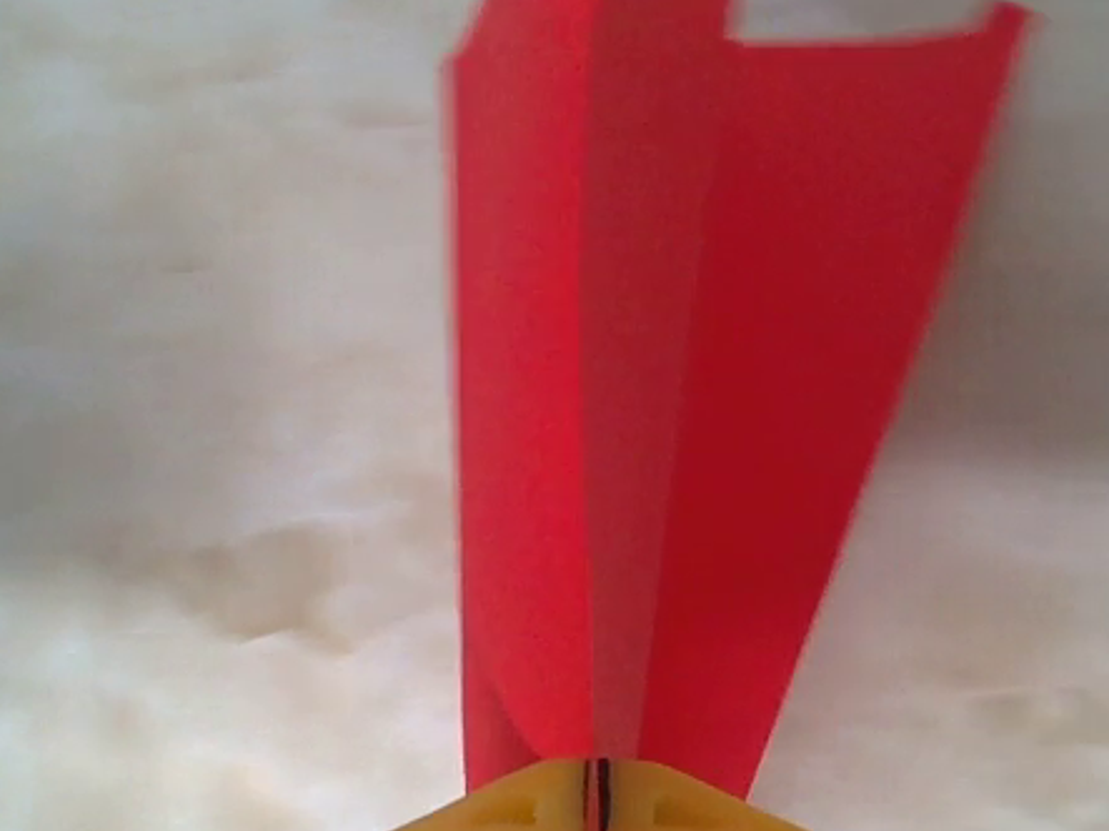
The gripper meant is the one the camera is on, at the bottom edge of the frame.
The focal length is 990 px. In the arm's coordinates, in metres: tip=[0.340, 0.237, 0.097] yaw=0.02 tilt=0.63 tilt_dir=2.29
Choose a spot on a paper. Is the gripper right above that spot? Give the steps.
Paper: pixel (644, 384)
Spot straight below the gripper: (805, 651)
Error right in the picture ≈ -0.030 m
Error up in the picture ≈ 0.049 m
Picture right, in the arm's axes = (cos(yaw), sin(yaw)) = (cos(0.02), sin(0.02)) = (1.000, 0.020)
Picture up, in the arm's axes = (-sin(yaw), cos(yaw)) = (-0.020, 1.000)
Move = error right · picture right + error up · picture up = -0.030 · (1.000, 0.020) + 0.049 · (-0.020, 1.000) = (-0.031, 0.048) m
Goal = tip + move = (0.340, 0.237) + (-0.031, 0.048) = (0.309, 0.285) m
Distance to move = √((-0.031)² + 0.048²) = 0.057 m
Lined up (within 0.02 m)? 0.057 ≥ 0.02, so no
